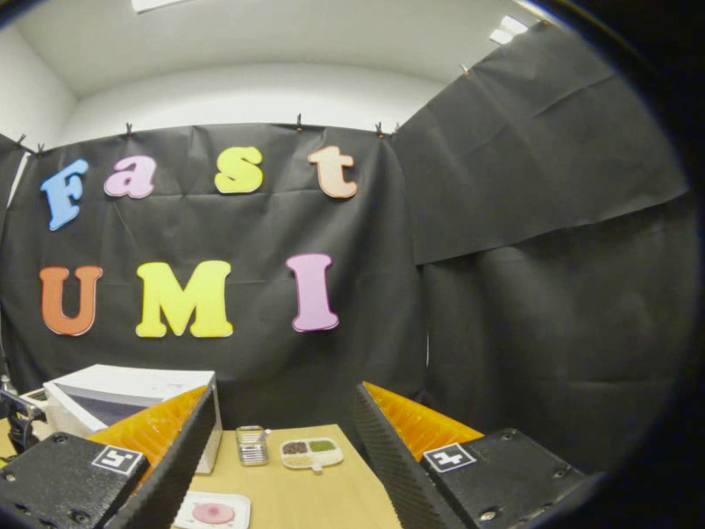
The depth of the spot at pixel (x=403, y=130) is 1233 millimetres.
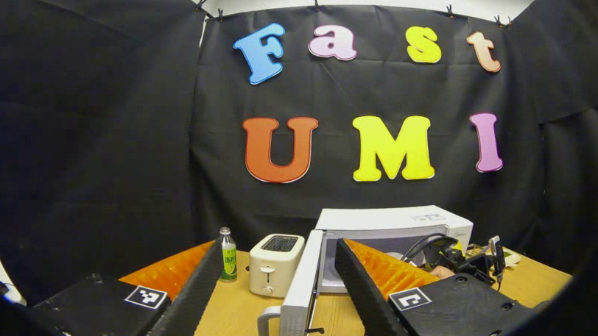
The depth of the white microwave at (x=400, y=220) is 559 millimetres.
